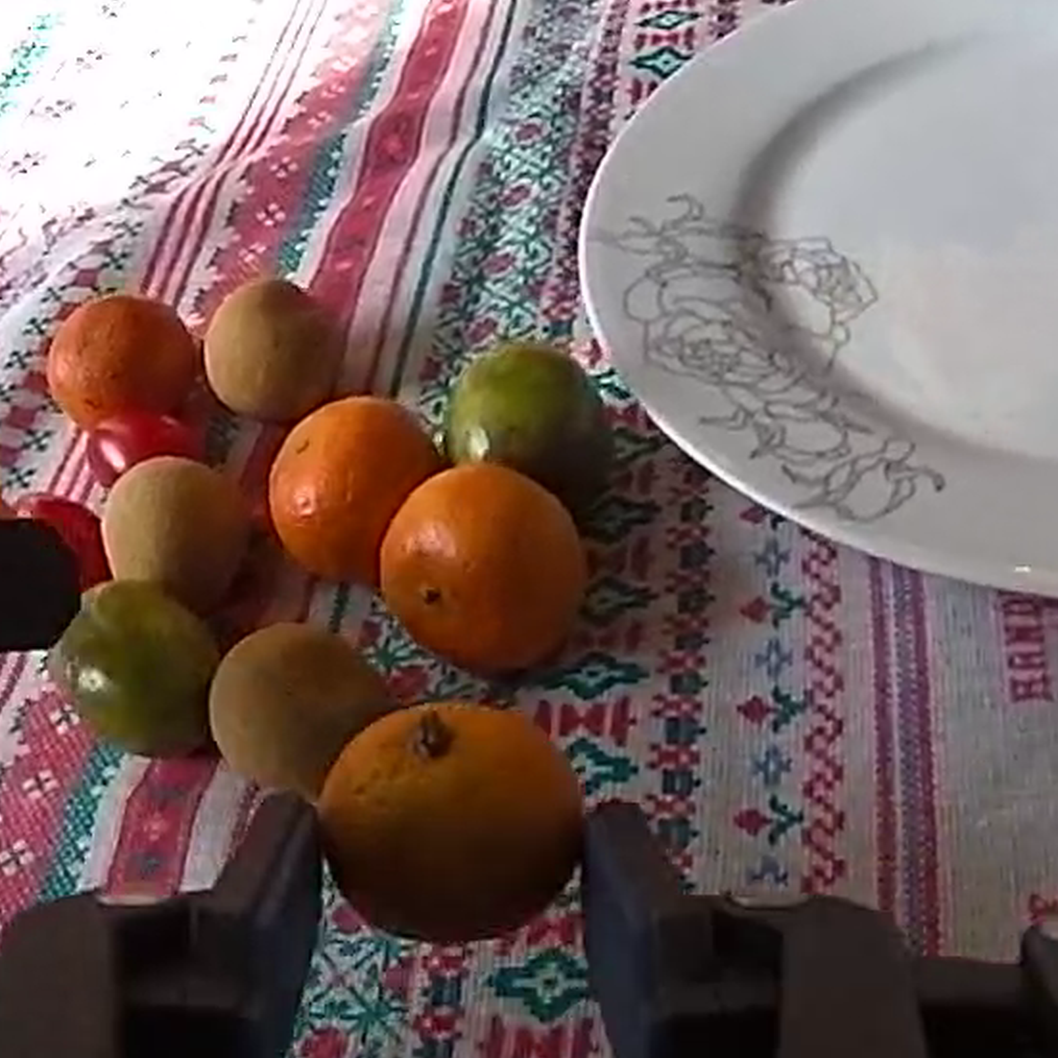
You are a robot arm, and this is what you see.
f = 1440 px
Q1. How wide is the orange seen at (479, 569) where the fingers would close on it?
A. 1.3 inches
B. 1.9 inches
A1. A

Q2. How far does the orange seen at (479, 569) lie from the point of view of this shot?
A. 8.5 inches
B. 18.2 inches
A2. A

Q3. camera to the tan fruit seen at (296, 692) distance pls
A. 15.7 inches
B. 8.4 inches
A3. B

